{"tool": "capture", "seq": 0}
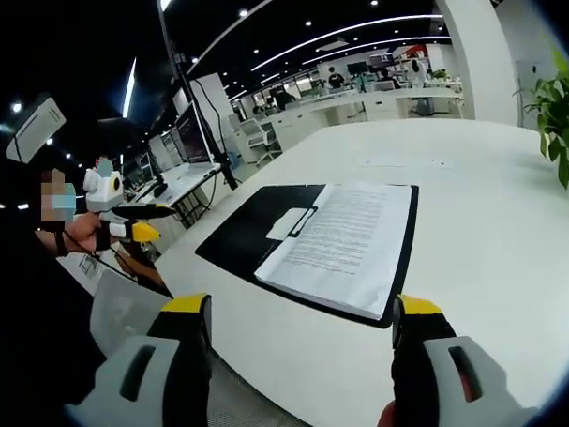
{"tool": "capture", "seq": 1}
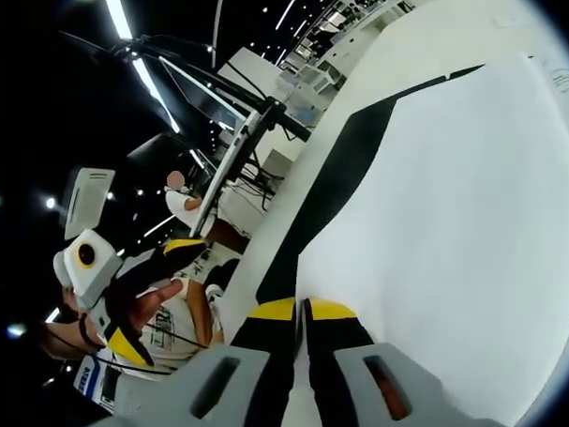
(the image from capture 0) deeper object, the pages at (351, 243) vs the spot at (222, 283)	spot at (222, 283)
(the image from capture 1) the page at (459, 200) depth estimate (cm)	8.0
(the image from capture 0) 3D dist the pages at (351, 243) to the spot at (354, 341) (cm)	15.9
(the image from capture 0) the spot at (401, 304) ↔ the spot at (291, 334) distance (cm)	16.6
